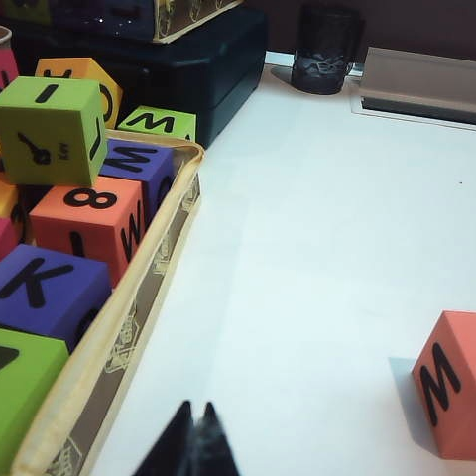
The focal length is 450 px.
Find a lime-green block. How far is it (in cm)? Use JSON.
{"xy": [50, 131], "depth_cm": 25.7}
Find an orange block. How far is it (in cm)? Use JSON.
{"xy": [96, 223], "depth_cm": 25.1}
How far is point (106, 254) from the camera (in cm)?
26.3
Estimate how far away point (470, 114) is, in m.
0.60
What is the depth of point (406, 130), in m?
0.54
